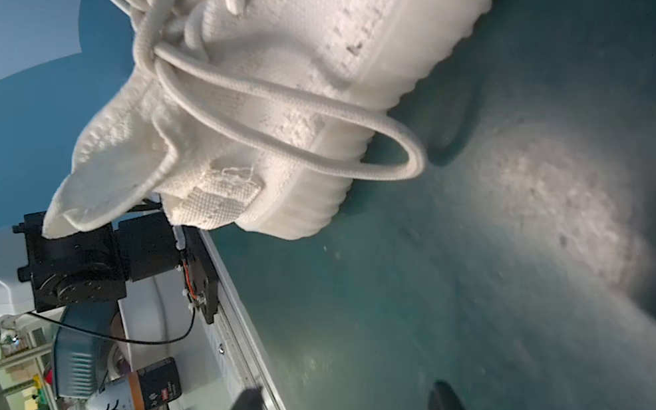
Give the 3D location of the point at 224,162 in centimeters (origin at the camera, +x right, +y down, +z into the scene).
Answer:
(-3.7, -1.5, 16.0)

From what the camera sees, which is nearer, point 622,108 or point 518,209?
point 622,108

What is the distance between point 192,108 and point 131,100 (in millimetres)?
37

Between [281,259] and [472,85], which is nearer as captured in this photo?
[472,85]

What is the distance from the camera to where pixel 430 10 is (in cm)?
10.0

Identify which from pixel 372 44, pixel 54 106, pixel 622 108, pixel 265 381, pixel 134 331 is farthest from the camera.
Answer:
pixel 134 331

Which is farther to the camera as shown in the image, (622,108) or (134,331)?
(134,331)

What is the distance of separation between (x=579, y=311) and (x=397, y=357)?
0.300ft

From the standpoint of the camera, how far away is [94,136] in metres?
0.17

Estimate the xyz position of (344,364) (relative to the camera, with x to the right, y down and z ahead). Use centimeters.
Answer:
(0.9, 7.3, 23.4)

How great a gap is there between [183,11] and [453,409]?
0.12 metres

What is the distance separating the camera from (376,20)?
105 millimetres

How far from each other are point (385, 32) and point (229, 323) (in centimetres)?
37.2

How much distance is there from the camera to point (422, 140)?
0.474ft

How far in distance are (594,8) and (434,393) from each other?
80mm

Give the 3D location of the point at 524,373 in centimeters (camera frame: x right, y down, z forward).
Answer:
(5.6, 4.4, 13.2)

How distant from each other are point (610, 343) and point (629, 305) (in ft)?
0.04

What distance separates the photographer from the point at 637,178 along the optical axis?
0.299ft

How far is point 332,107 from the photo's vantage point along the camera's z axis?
0.12 m

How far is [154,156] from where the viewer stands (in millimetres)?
158

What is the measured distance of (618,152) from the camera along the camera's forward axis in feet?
0.30

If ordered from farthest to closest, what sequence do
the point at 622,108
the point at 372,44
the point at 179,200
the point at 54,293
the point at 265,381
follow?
the point at 54,293 > the point at 265,381 > the point at 179,200 > the point at 372,44 > the point at 622,108

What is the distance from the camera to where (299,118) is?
5.50 inches
